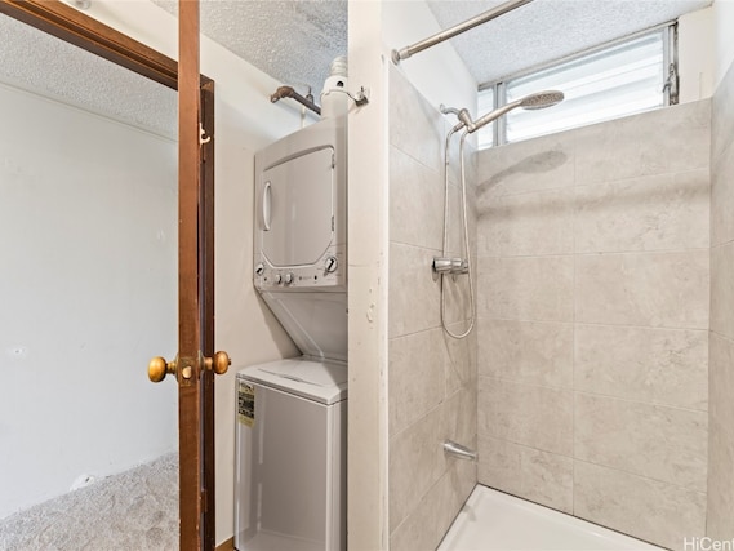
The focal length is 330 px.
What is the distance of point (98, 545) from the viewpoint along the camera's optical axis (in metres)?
1.54

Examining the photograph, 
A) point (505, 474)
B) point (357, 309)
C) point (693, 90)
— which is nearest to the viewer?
point (357, 309)

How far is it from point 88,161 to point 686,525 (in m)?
3.28

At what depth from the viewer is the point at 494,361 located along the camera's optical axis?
1.79 meters

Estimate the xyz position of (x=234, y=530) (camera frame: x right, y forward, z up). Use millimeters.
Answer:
(-629, 1602, -1217)

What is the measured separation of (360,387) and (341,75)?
4.28ft

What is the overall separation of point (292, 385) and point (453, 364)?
29.1 inches

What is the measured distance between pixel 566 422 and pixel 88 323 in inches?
101

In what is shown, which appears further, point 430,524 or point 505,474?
point 505,474

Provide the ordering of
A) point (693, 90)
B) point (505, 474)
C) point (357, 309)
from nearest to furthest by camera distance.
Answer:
point (357, 309) < point (693, 90) < point (505, 474)

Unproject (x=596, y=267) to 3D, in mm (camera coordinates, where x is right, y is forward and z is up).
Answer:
(1066, 1505, 36)

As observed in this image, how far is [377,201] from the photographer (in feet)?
3.61

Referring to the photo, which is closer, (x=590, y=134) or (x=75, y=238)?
(x=590, y=134)

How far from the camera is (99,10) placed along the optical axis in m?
1.26

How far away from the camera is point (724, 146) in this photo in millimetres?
1131

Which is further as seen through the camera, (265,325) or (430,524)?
(265,325)

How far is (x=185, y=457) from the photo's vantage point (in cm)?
75

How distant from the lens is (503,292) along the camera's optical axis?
175cm

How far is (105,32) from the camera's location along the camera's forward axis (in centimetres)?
124

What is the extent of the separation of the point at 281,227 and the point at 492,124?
1346 millimetres

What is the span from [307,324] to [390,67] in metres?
1.17

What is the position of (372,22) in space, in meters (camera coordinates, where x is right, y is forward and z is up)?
(0.02, 1.12, 0.85)

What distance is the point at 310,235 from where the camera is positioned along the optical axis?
1406 mm
